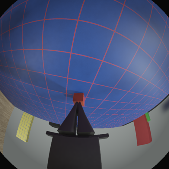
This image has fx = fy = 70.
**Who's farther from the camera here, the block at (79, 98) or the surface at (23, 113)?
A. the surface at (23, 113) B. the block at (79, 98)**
A

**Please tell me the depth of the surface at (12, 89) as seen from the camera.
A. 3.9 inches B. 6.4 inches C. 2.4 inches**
B

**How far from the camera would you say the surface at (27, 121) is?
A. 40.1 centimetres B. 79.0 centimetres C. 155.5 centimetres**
B

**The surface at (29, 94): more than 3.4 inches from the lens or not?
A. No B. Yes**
B

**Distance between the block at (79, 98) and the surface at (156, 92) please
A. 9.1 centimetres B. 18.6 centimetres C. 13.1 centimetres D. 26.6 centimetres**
D

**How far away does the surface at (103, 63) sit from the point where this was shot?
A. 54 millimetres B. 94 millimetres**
B

